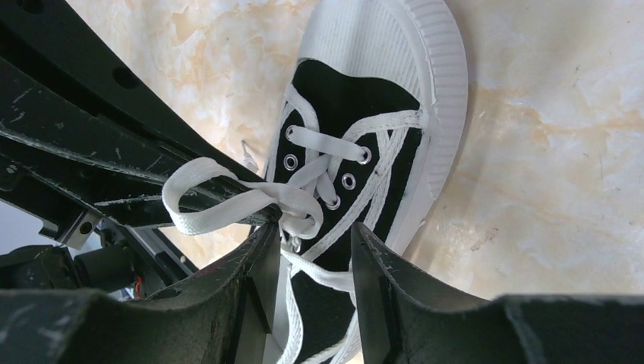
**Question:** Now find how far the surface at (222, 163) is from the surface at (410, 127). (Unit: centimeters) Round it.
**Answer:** 8 centimeters.

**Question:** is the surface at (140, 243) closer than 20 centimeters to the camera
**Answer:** Nope.

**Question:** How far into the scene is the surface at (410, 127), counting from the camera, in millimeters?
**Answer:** 147 millimeters.

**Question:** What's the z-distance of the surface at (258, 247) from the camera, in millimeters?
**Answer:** 108 millimeters.

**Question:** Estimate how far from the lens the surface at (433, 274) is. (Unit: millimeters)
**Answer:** 194 millimeters.

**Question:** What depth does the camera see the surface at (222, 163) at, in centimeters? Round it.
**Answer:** 13 centimeters.

